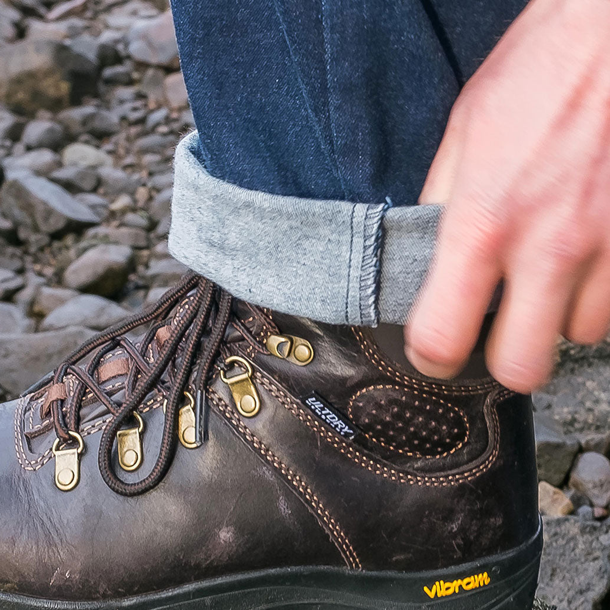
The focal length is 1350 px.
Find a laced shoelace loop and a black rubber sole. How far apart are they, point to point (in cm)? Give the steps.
Laced shoelace loop: at (147, 374), depth ≈ 56.2 cm
Black rubber sole: at (195, 607), depth ≈ 55.9 cm
Difference across the image ≈ 9.8 cm
Depth difference = 56.2 - 55.9 = 0.3 cm
Straight-line distance = √(difference across the image² + depth difference²) = √(9.8² + 0.3²) = 9.8 cm
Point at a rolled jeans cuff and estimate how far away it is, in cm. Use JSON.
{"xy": [301, 248], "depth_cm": 48.7}
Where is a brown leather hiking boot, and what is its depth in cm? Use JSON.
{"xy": [195, 496], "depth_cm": 55.1}
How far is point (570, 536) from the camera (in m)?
0.884
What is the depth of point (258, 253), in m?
0.500
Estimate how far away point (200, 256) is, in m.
0.522
